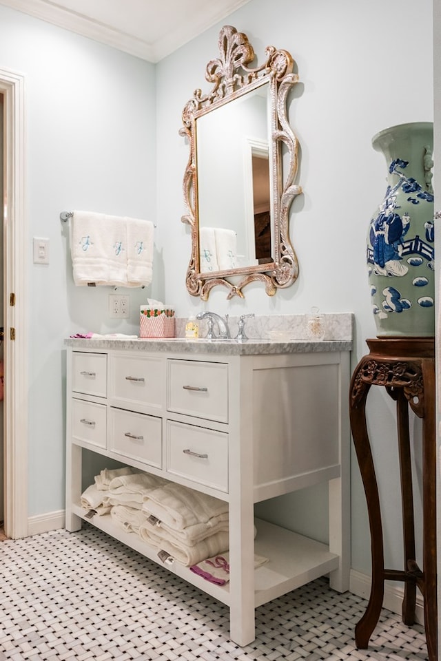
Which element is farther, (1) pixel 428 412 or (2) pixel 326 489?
(2) pixel 326 489

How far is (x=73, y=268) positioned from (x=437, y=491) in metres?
1.90

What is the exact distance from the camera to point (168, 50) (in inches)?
109

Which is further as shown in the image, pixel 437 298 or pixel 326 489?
pixel 326 489

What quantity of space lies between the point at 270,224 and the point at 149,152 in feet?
3.53

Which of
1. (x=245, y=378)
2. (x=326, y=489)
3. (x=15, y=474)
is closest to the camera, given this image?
(x=245, y=378)

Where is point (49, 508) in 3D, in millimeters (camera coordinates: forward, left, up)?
(2455, 803, -835)

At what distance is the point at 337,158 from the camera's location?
192 centimetres

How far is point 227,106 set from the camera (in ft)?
7.79

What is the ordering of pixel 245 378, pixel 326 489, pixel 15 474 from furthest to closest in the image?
pixel 15 474 → pixel 326 489 → pixel 245 378

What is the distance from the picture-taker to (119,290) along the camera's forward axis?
9.00 ft

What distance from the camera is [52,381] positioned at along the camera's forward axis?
8.16 ft

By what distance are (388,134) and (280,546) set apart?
4.80 feet

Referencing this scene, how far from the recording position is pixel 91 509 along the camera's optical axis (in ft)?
7.54

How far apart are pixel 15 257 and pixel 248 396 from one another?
140 centimetres

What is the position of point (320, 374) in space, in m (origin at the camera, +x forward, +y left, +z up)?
(1.80, -0.34, -0.15)

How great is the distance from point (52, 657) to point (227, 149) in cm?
204

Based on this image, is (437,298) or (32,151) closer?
(437,298)

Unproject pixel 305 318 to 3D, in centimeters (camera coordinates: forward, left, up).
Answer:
(203, -33, 5)

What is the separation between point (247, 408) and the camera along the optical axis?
1.54 m

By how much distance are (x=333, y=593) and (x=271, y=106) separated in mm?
1870

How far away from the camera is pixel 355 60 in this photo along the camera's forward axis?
6.07ft

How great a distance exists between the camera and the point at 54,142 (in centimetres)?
250
